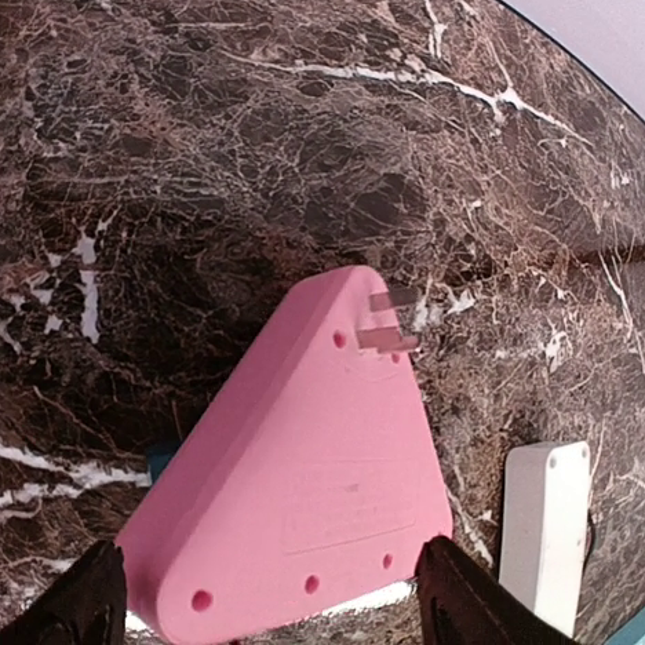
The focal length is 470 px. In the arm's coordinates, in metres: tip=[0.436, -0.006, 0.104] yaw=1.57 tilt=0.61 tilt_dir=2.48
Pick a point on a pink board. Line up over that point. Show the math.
Pink board: at (301, 499)
Going straight down, the gripper lands at: (248, 537)
Gap right in the image ≈ 0.019 m
Gap up in the image ≈ 0.005 m
Image right, in the arm's axes = (cos(yaw), sin(yaw)) = (cos(1.57), sin(1.57)) = (0.001, 1.000)
Image up, in the arm's axes = (-sin(yaw), cos(yaw)) = (-1.000, 0.001)
Move = gap right × image right + gap up × image up = 0.019 × (0.001, 1.000) + 0.005 × (-1.000, 0.001) = (-0.005, 0.019) m
New position = tip + move = (0.436, -0.006) + (-0.005, 0.019) = (0.431, 0.013) m
Distance to move = √((-0.005)² + 0.019²) = 0.01965 m
Lined up before the move (within 0.02 m)? 0.01965 < 0.02, so yes
